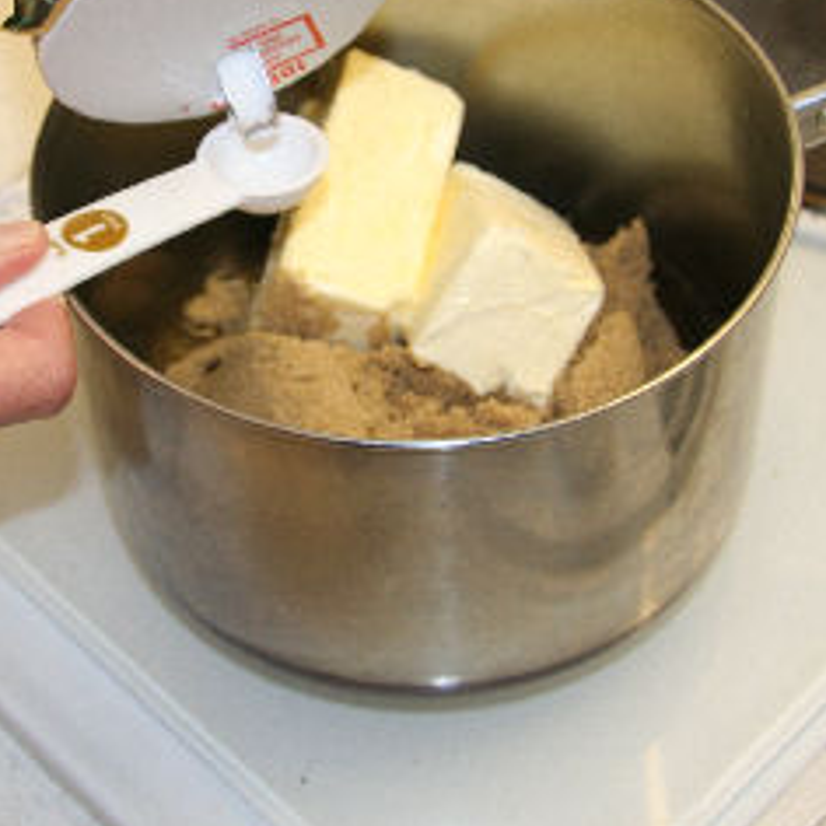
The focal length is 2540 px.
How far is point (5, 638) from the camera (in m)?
0.672
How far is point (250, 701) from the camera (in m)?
0.648
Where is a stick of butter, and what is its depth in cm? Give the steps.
Position in the image: (369, 201)
Opposite edges: (330, 337), (407, 71)
Apparent size = sqrt((407 - 330)^2 + (337 - 71)^2) = 277 px
Real size ≈ 7.1 cm
Depth = focal length * real size / apparent size = 2540 * 7.1 / 277 = 65.1 cm
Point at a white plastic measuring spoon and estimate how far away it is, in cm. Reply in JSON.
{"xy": [162, 204], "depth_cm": 60.5}
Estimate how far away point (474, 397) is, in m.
0.644
